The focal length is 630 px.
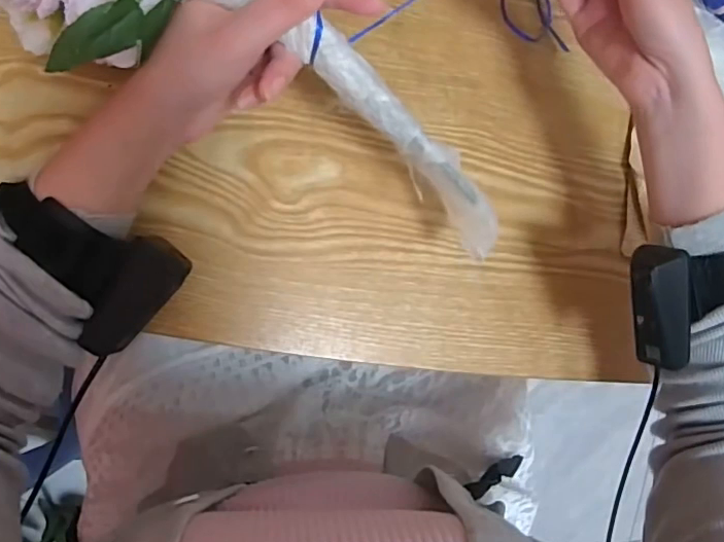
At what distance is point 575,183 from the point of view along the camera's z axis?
43.2 centimetres

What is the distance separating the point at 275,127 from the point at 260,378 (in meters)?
0.24

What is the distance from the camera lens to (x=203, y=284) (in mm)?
370

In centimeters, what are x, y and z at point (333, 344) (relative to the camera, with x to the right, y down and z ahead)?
(-1.7, 4.6, 38.9)

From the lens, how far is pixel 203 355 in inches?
20.72

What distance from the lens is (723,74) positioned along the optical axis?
17.72 inches

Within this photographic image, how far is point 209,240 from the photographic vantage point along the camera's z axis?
1.213ft

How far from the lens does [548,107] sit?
1.405ft

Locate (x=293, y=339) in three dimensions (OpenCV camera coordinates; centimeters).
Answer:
(-4.1, 4.2, 38.2)

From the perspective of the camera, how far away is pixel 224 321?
0.37 m

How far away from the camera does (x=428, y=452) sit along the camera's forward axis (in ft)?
1.68

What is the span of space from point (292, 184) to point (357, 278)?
0.07m

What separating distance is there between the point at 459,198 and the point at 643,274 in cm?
10.8

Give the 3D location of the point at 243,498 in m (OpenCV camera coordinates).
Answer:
(-0.070, 0.140, 0.362)

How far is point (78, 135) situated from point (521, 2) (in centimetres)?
31.9

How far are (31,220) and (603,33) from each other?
12.80 inches

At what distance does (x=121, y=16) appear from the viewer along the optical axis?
257mm
